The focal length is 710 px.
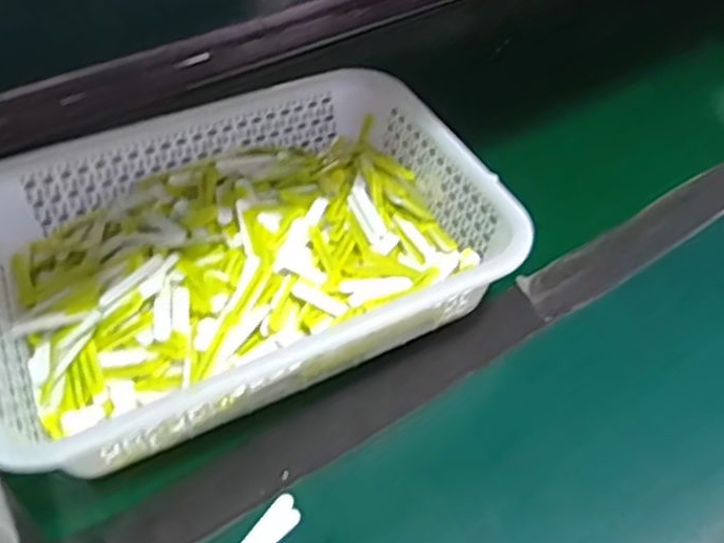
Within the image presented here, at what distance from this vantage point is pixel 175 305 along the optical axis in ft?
1.623

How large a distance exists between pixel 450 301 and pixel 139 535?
240 mm

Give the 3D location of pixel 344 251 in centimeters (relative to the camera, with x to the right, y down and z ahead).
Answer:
(-1.2, -1.6, 53.7)

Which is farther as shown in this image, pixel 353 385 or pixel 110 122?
pixel 110 122

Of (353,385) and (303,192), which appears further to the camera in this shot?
(303,192)

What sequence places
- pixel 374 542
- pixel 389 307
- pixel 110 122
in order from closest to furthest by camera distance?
pixel 374 542 < pixel 389 307 < pixel 110 122

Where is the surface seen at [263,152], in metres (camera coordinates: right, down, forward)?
(-0.081, -0.100, 0.597)

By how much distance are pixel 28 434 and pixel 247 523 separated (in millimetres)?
139

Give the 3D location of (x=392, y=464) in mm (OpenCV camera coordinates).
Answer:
(21, 121, 453)

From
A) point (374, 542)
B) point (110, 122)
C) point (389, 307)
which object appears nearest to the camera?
point (374, 542)

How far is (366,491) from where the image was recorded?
0.443 metres

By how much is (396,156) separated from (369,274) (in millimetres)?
143

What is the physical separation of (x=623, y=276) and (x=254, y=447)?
310 mm

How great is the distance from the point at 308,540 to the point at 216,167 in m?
0.295

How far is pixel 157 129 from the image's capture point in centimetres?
57.9

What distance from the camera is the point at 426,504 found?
0.437 m

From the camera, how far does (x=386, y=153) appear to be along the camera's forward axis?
62.4 centimetres

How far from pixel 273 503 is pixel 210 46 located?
1.766 ft

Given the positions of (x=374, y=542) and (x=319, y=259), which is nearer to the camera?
(x=374, y=542)

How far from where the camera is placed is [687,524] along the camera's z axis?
43.1 cm

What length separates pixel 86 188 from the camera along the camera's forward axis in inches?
22.54

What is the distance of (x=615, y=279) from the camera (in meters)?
0.550

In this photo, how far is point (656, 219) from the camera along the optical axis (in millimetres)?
598
